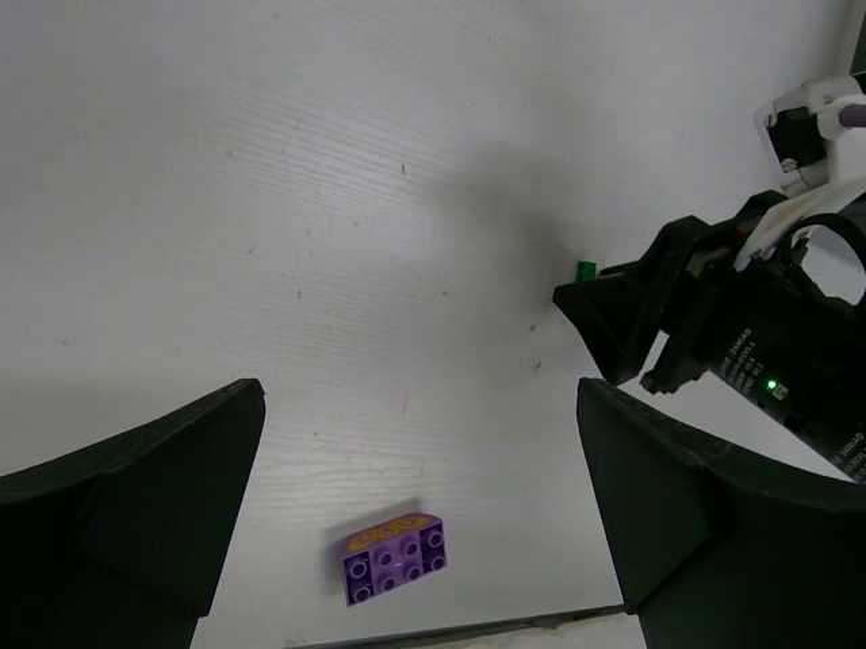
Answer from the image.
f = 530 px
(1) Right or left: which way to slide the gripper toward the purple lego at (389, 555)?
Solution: left
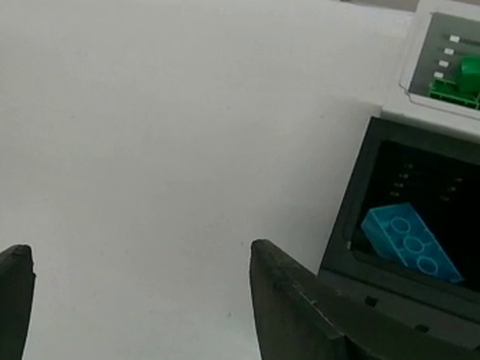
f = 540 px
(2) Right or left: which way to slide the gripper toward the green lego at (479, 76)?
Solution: right
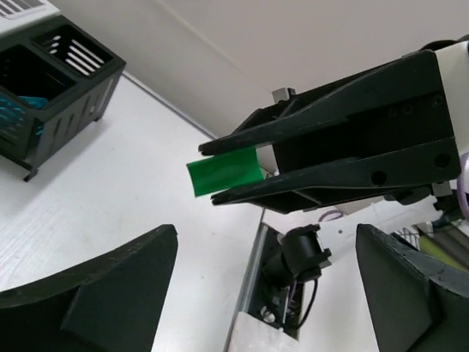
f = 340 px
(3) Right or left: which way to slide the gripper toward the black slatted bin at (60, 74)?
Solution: left
